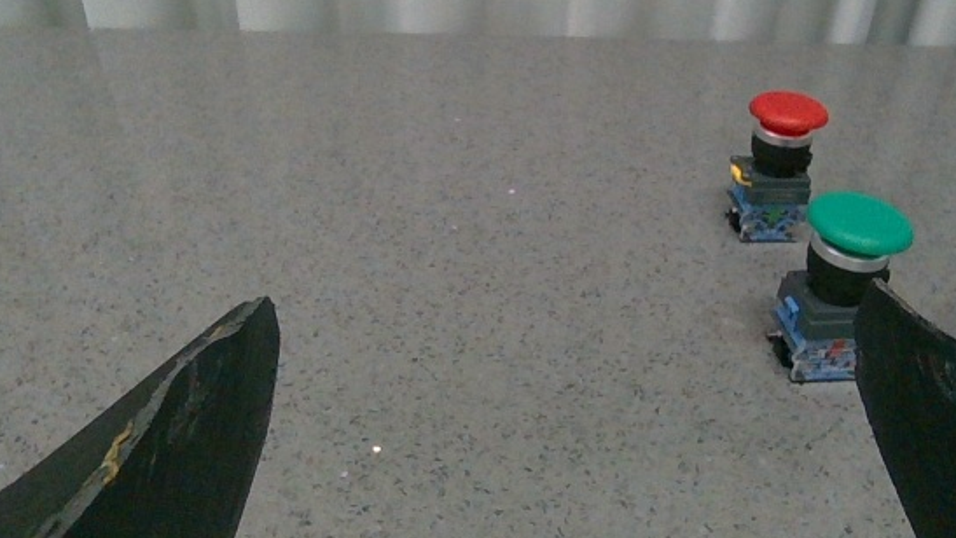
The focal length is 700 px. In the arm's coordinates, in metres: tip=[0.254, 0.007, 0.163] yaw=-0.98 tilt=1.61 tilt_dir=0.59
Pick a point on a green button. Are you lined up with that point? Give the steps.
Green button: pixel (839, 285)
Going straight down, the gripper lands: below the picture
Offset right in the picture ≈ 0.130 m
Offset up in the picture ≈ 0.136 m
Picture right, in the arm's axes = (cos(yaw), sin(yaw)) = (cos(-0.98), sin(-0.98)) = (0.557, -0.830)
Picture up, in the arm's axes = (-sin(yaw), cos(yaw)) = (0.830, 0.557)
Move = offset right × picture right + offset up × picture up = 0.130 × (0.557, -0.830) + 0.136 × (0.830, 0.557) = (0.185, -0.032) m
Goal = tip + move = (0.254, 0.007) + (0.185, -0.032) = (0.439, -0.025) m
Distance to move = √(0.185² + (-0.032)²) = 0.188 m
Lined up (within 0.02 m)? 0.188 ≥ 0.02, so no
